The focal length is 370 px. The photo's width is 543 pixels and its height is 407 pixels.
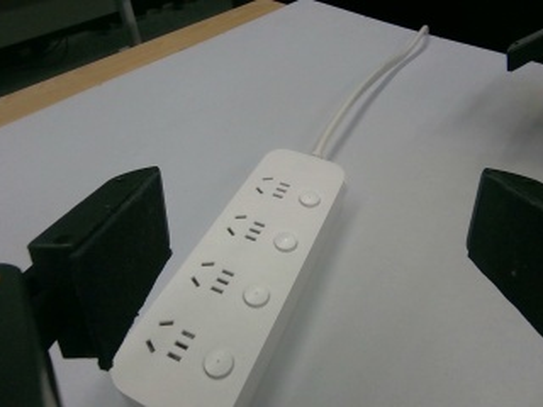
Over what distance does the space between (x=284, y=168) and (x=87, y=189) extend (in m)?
0.172

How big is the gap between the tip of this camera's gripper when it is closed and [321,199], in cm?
15.6

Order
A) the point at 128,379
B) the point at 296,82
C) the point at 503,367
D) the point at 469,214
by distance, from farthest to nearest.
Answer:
the point at 296,82 → the point at 469,214 → the point at 503,367 → the point at 128,379

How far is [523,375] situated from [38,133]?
1.487 feet

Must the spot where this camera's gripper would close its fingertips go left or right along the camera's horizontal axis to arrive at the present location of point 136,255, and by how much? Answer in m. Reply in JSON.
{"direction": "left", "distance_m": 0.047}

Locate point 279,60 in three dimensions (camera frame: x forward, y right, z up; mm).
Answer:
(491, 11, 191)

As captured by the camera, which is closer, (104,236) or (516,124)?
(104,236)

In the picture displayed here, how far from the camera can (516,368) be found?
207mm

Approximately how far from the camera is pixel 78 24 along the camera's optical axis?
1607 millimetres

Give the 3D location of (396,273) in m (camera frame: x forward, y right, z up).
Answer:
(0.255, 0.088, -0.050)

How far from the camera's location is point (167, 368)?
186 mm

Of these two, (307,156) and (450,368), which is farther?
(307,156)

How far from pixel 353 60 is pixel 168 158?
0.950 feet

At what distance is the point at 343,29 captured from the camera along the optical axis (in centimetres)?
56.2

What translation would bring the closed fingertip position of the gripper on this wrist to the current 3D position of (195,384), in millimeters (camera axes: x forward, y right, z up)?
(70, -53, -86)

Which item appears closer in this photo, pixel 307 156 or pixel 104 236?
pixel 104 236

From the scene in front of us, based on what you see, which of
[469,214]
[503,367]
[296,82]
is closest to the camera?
[503,367]

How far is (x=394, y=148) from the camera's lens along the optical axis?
355 millimetres

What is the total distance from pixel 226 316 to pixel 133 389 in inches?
2.19

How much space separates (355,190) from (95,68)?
0.395 m

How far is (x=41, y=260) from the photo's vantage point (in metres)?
0.067

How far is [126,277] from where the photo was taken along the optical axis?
82mm

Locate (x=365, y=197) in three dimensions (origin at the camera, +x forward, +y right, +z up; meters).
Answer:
(0.308, 0.080, 0.005)

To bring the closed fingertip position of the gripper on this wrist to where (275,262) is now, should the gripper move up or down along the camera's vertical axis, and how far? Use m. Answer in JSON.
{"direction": "down", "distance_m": 0.034}

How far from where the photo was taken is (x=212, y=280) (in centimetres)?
22.1

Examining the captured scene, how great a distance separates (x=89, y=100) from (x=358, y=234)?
338 mm

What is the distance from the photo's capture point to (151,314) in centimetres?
20.6
